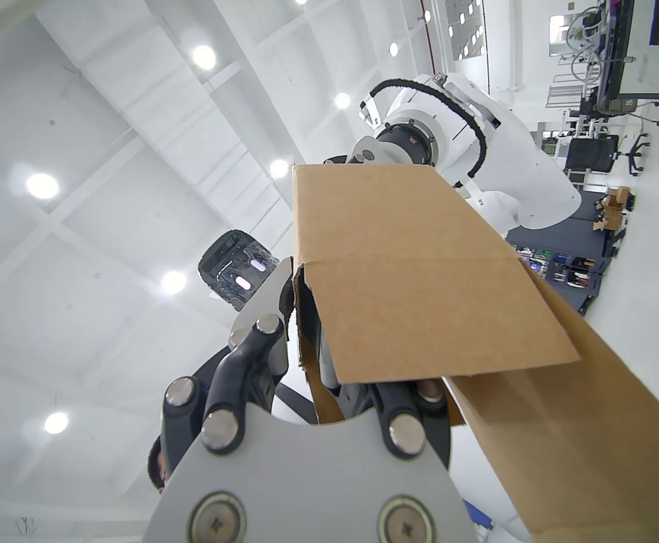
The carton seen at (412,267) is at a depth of 0.09 m.
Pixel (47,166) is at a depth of 3.08 m.
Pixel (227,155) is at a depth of 3.47 m.
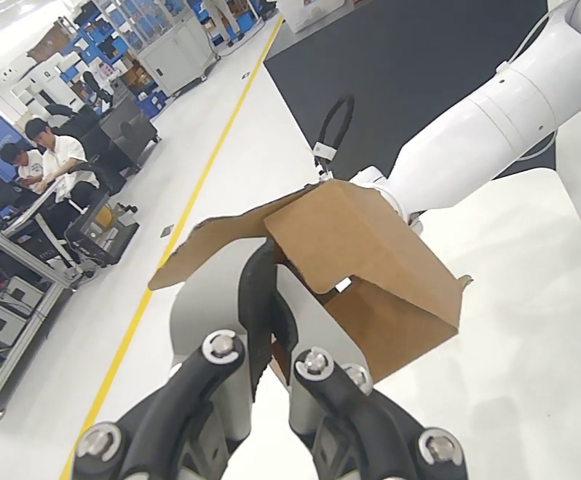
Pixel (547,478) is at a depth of 0.34 m.
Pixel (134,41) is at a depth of 5.70 m.
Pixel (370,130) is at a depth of 1.22 m.
